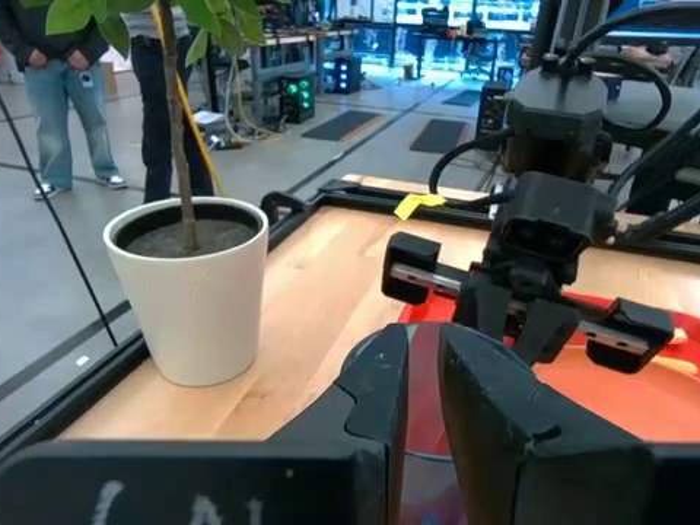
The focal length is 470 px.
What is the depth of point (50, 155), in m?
2.888
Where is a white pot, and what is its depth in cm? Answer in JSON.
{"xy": [194, 296], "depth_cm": 36.7}
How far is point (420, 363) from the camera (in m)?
0.247
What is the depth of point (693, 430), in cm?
38.3
